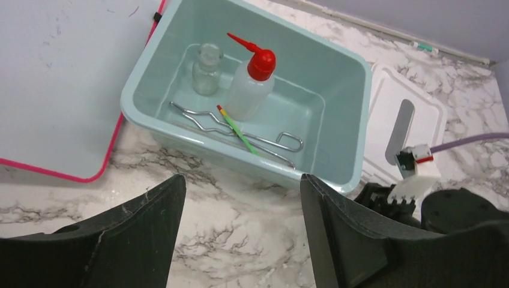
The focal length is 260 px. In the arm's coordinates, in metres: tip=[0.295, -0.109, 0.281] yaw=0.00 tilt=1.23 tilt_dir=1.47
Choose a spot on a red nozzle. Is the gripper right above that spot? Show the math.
Red nozzle: at (262, 64)
Going straight down, the gripper lands at: (200, 217)
Error right in the picture ≈ 0.051 m
Error up in the picture ≈ 0.176 m
Picture right, in the arm's axes = (cos(yaw), sin(yaw)) = (cos(0.00), sin(0.00)) = (1.000, 0.000)
Picture up, in the arm's axes = (-sin(yaw), cos(yaw)) = (0.000, 1.000)
Move = error right × picture right + error up × picture up = 0.051 × (1.000, 0.000) + 0.176 × (0.000, 1.000) = (0.051, 0.176) m
New position = tip + move = (0.295, -0.109) + (0.051, 0.176) = (0.346, 0.067) m
Length of the move = √(0.051² + 0.176²) = 0.183 m
Lined up (within 0.02 m)? 0.183 ≥ 0.02, so no
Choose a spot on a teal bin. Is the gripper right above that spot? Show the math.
Teal bin: at (144, 96)
Going straight down, the gripper lands at: (200, 217)
Error right in the picture ≈ -0.084 m
Error up in the picture ≈ 0.125 m
Picture right, in the arm's axes = (cos(yaw), sin(yaw)) = (cos(0.00), sin(0.00)) = (1.000, 0.000)
Picture up, in the arm's axes = (-sin(yaw), cos(yaw)) = (0.000, 1.000)
Move = error right × picture right + error up × picture up = -0.084 × (1.000, 0.000) + 0.125 × (0.000, 1.000) = (-0.084, 0.125) m
New position = tip + move = (0.295, -0.109) + (-0.084, 0.125) = (0.211, 0.016) m
Length of the move = √((-0.084)² + 0.125²) = 0.151 m
Lined up (within 0.02 m)? 0.151 ≥ 0.02, so no
